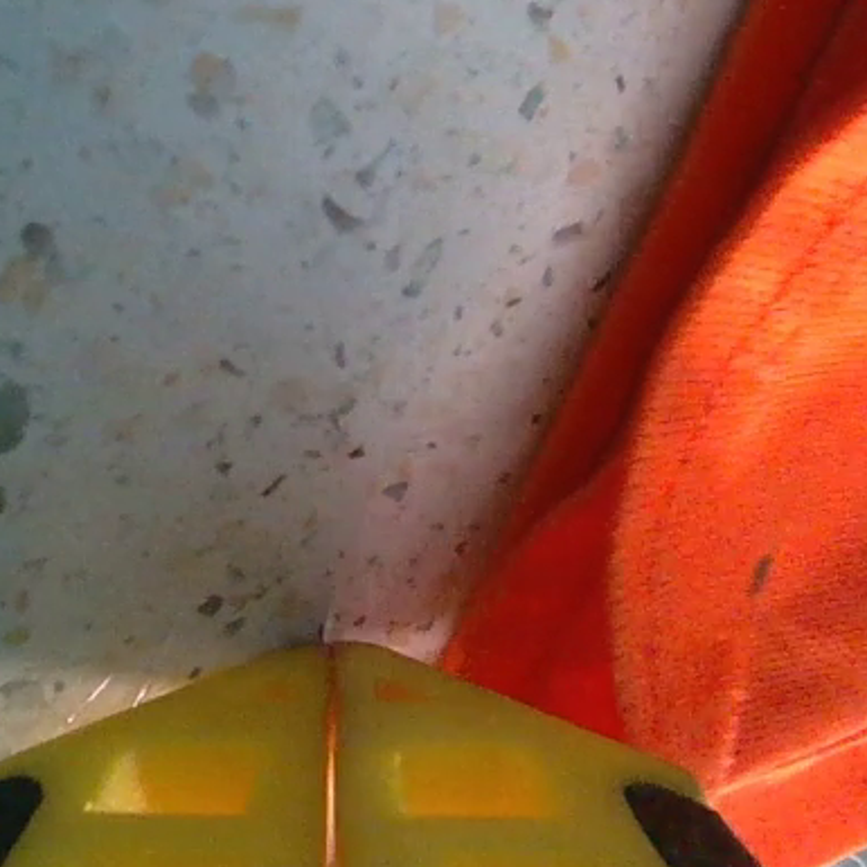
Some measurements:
**Need the left-right offset of the orange cloth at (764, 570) wrt the fingertips. Report lengths in inches.**
right by 2.2 in

**From the tips of the fingers, how far forward along the approach axis is the orange cloth? Report lengths in inches.**
about 0.8 in

